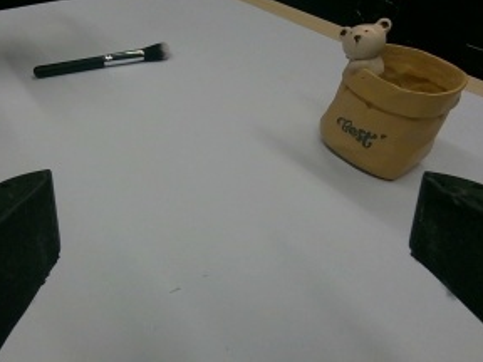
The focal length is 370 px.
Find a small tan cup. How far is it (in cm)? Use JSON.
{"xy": [384, 116], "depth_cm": 24.7}
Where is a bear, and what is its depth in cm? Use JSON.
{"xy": [361, 39], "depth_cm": 24.1}
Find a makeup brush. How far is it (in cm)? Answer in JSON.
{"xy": [151, 54], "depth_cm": 42.5}
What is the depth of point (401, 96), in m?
0.233
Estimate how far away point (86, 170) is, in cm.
27.9
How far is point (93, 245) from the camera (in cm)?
22.5
